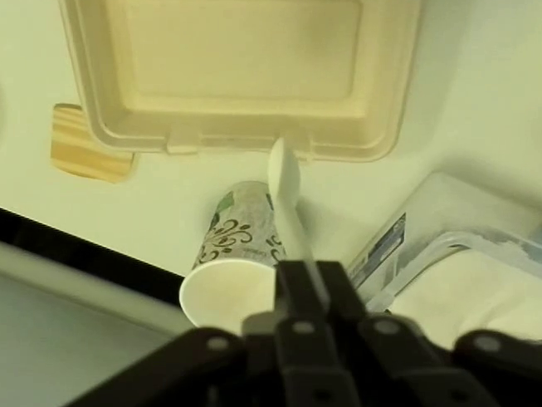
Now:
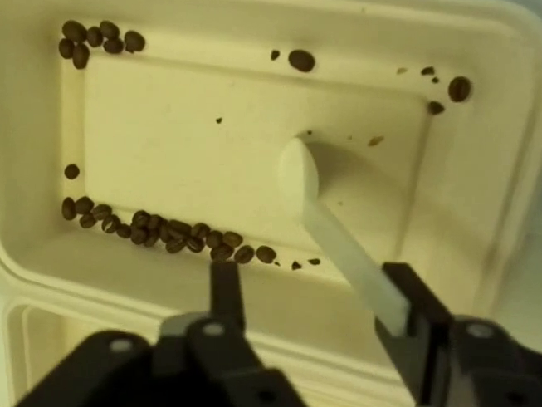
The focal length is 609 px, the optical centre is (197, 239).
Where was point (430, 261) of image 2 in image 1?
out of view
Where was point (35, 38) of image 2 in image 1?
out of view
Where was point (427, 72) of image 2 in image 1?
out of view
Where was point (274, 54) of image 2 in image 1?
out of view
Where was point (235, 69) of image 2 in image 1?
out of view
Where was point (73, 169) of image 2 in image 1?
out of view
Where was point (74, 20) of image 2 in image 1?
out of view
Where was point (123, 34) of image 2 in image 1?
out of view
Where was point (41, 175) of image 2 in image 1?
out of view
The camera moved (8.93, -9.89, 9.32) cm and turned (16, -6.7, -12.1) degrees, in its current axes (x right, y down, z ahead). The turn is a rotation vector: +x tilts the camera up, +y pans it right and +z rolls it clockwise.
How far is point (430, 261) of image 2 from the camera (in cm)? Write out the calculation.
Match in image 1: out of view, so can't triangulate
Estimated depth ≈ 26.7 cm
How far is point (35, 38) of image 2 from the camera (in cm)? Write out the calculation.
Match in image 1: out of view, so can't triangulate
Estimated depth ≈ 28.6 cm
